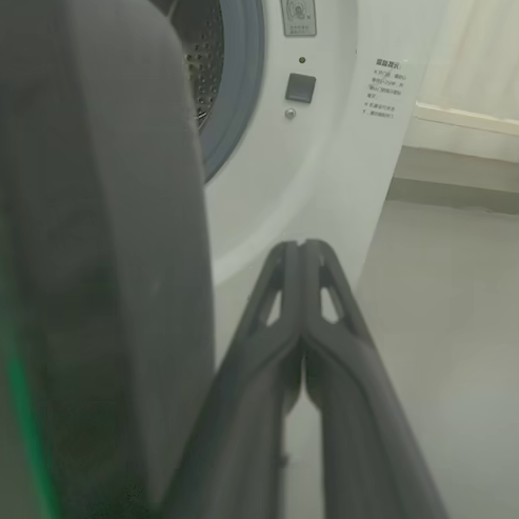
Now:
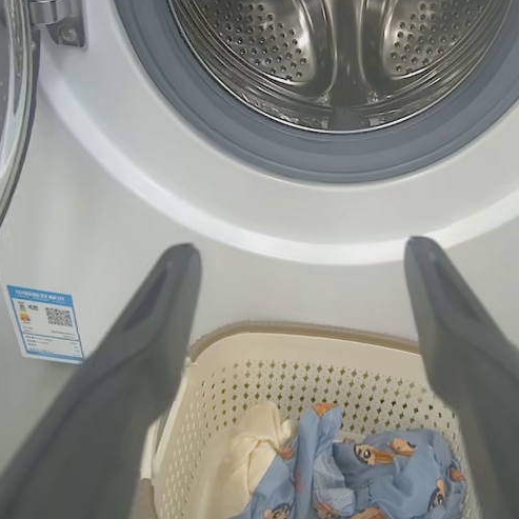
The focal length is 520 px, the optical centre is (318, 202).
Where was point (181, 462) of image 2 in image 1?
out of view
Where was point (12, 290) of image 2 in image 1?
out of view
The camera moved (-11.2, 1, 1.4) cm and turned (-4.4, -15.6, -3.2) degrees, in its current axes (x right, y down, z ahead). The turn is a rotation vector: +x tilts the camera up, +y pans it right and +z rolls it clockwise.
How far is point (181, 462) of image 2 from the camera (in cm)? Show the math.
In image 1: out of view, so can't triangulate
Estimated depth ≈ 43.8 cm
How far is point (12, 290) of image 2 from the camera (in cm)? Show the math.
In image 1: out of view, so can't triangulate
Estimated depth ≈ 52.2 cm
